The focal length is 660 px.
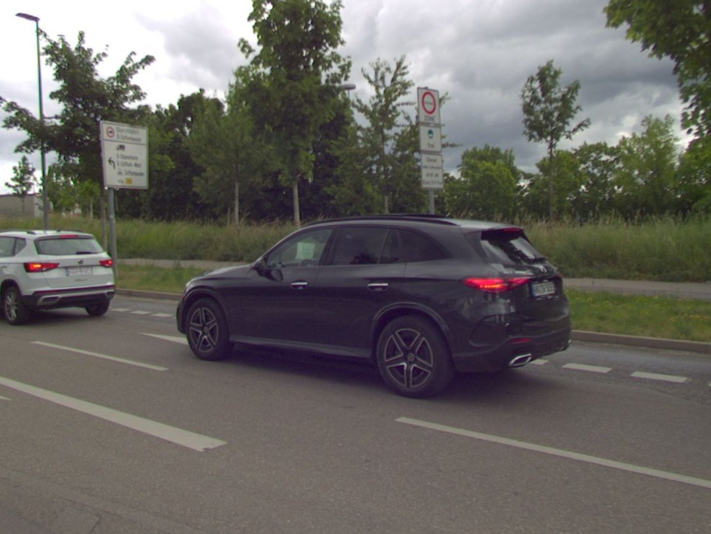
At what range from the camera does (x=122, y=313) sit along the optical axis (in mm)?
12865

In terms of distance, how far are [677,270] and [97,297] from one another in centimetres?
1191

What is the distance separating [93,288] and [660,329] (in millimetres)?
8857

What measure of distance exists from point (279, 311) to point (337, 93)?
28.0 feet

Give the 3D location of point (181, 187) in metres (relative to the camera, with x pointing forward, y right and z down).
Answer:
(39.28, -10.64, -4.71)

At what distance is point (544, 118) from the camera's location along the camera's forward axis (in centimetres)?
1880

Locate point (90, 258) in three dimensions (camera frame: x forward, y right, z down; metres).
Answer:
(11.28, -4.69, -0.15)

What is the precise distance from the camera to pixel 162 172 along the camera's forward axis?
63.4 feet

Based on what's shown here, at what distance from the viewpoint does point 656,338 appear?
8.65 m

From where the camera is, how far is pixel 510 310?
5700 mm

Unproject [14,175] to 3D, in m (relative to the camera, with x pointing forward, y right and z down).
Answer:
(46.48, -25.28, -6.52)

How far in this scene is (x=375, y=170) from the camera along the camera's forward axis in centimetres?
2465

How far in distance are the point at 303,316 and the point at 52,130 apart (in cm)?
1518

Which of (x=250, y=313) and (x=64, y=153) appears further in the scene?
(x=64, y=153)

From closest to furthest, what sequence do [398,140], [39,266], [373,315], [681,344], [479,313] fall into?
[479,313], [373,315], [681,344], [39,266], [398,140]

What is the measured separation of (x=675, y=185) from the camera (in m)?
76.2

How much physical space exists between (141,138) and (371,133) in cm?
953

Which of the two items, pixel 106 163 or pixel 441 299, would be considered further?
pixel 106 163

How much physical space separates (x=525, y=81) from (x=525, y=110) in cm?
90

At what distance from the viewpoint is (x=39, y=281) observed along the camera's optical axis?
1059cm

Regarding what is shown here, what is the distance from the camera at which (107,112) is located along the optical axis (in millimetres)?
19167

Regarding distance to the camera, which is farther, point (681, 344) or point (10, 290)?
point (10, 290)

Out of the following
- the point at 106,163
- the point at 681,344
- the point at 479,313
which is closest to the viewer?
the point at 479,313
